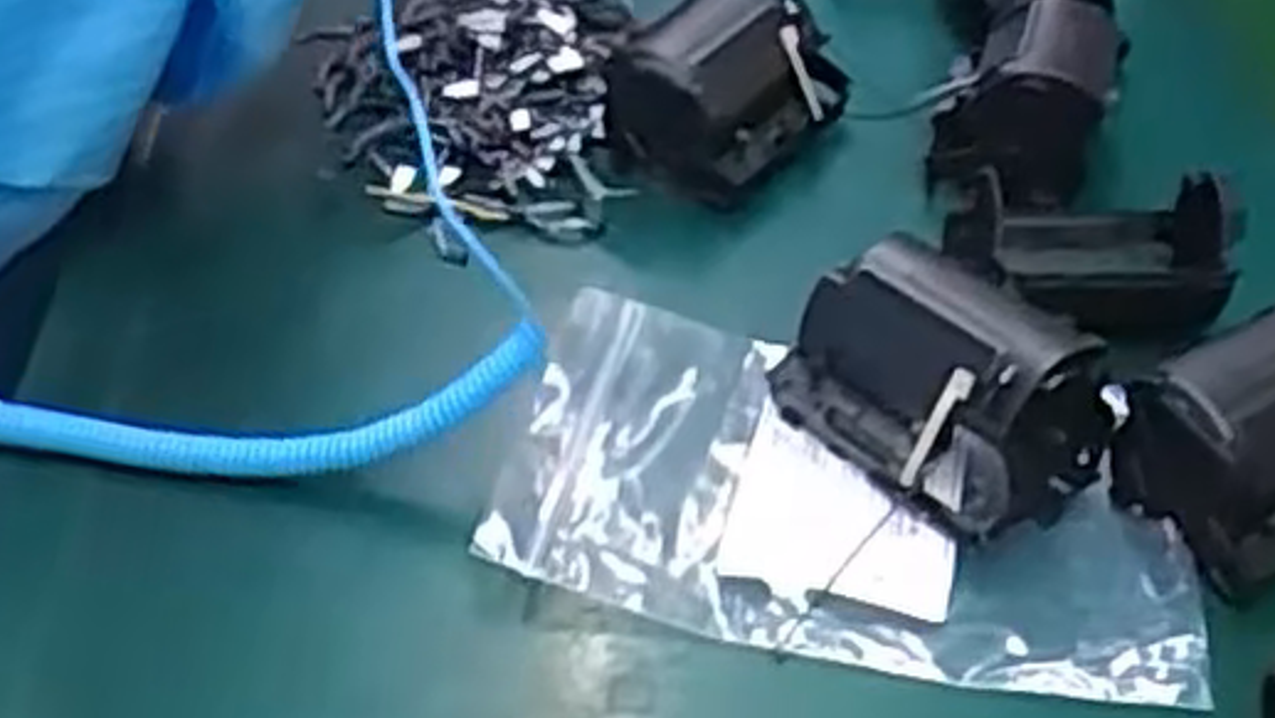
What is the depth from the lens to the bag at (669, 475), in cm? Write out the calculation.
Opposite edges: (509, 446), (1210, 680)
Physical span across the line of sight ~ 16.8 cm
Apparent span = sqrt((1210 - 509)**2 + (680 - 446)**2) = 739 px
Focal length ~ 1650 px
Depth = focal length * physical span / apparent span = 1650 * 16.8 / 739 = 37.5 cm
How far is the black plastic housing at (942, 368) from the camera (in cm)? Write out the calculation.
Opposite edges: (801, 313), (1098, 475)
Physical span across the line of sight ~ 7.8 cm
Apparent span = sqrt((1098 - 801)**2 + (475 - 313)**2) = 338 px
Depth = focal length * physical span / apparent span = 1650 * 7.8 / 338 = 38.1 cm
